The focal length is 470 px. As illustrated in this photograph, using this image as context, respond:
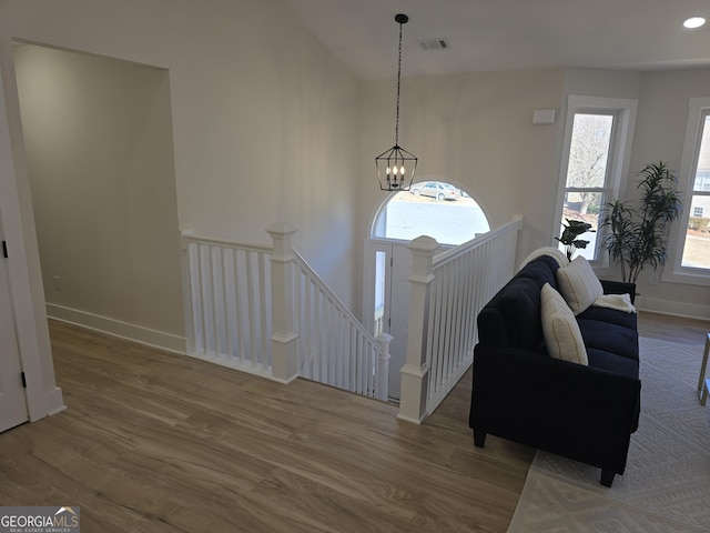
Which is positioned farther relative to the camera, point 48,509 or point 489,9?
point 489,9

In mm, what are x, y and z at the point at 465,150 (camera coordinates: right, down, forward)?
(1316, -1383, 5641)

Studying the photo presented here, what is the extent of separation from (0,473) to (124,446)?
1.79ft

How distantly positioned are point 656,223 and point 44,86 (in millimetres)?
6249

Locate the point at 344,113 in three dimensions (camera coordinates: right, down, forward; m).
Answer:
(-0.13, -1.88, 5.84)

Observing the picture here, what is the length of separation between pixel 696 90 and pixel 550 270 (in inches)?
122

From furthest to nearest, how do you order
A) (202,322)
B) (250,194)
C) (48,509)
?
(250,194)
(202,322)
(48,509)

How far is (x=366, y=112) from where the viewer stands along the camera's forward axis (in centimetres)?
609

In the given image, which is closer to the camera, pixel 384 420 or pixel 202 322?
pixel 384 420

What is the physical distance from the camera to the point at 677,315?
5.38 m

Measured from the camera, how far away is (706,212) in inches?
207

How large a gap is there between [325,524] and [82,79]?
3738 mm

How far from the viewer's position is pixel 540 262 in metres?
3.69

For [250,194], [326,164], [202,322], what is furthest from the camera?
[326,164]

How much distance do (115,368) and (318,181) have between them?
2966 mm

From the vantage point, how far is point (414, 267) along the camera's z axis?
8.93 feet

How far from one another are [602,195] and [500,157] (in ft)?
4.34

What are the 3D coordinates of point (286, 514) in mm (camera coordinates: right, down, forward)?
(-301, 1096, 2090)

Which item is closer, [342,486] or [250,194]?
[342,486]

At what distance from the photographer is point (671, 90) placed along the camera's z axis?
5.07 m

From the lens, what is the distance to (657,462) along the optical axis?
258 centimetres

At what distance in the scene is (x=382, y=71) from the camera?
5.71 m

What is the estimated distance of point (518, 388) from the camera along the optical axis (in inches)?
94.9
